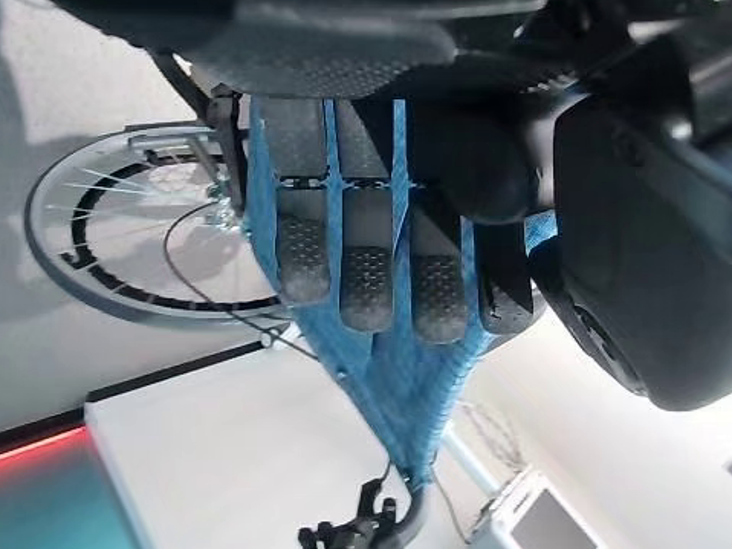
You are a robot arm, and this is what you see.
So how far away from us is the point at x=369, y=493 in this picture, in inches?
18.1 inches
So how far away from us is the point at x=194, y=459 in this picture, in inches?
49.1 inches
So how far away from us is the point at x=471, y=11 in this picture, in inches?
2.0 inches
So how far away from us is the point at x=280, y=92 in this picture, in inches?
3.2 inches
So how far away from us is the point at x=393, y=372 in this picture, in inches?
10.2 inches
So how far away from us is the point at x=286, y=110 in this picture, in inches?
4.2 inches
